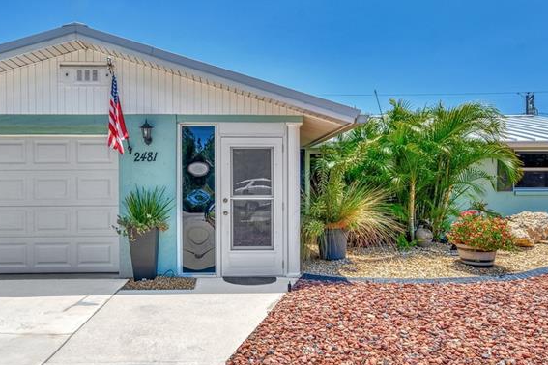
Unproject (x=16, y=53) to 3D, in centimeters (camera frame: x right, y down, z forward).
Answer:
(-352, -176, 532)

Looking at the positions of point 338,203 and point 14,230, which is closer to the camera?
point 14,230

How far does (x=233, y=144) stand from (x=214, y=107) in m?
0.64

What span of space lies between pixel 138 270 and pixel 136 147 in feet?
6.20

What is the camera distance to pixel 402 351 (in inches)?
139

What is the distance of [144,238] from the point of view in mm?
5933

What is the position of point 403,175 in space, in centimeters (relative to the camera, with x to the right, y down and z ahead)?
(268, -15, 907)

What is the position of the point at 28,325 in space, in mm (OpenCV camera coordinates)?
(-2617, 1525, 4110)

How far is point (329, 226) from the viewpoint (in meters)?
7.65

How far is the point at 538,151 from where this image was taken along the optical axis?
11.8 metres

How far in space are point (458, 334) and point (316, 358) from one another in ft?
4.75

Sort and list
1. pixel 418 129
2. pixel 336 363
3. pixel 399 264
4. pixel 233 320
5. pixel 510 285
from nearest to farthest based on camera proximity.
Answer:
pixel 336 363
pixel 233 320
pixel 510 285
pixel 399 264
pixel 418 129

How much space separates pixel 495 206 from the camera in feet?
37.7

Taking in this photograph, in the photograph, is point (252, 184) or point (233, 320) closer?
point (233, 320)

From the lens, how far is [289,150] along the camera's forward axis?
646 centimetres

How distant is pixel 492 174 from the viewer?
1140cm

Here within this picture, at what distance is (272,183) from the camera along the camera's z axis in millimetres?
6443

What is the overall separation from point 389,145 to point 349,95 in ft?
74.1

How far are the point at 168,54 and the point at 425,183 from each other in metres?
6.23

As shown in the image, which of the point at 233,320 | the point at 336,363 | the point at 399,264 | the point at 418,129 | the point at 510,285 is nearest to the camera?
the point at 336,363

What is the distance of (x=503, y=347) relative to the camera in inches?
145

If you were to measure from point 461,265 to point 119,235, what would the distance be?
572cm
